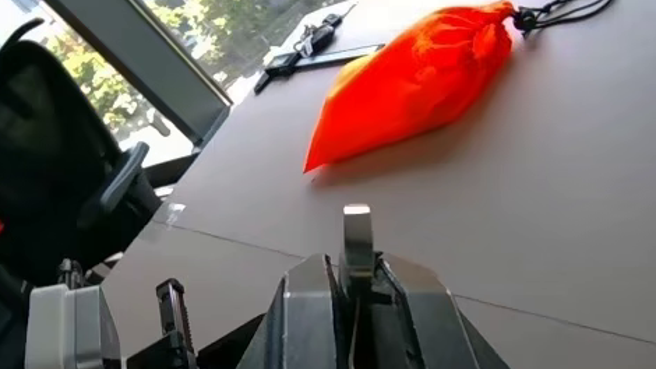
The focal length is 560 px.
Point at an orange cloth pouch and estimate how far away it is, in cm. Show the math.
Location: (401, 91)
Opposite edges: (423, 18), (473, 101)
Apparent size = √((473 − 423)² + (101 − 18)²) = 97 px
Actual size ≈ 7.7 cm
Depth = focal length × actual size ÷ apparent size = 560 × 7.7 ÷ 97 = 44.5 cm
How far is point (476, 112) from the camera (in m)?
0.441
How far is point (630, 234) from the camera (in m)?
0.292
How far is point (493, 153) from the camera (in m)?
0.400
